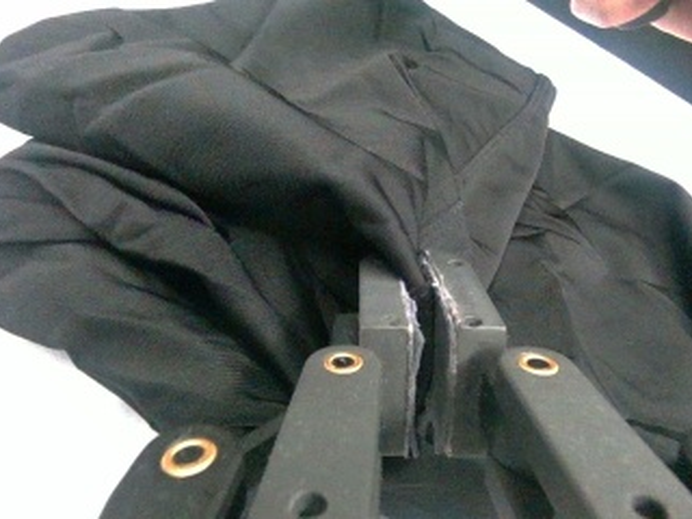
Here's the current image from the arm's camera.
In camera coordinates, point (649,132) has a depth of 11.1 in.
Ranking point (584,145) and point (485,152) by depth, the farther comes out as point (584,145).
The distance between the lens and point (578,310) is 6.6 in.
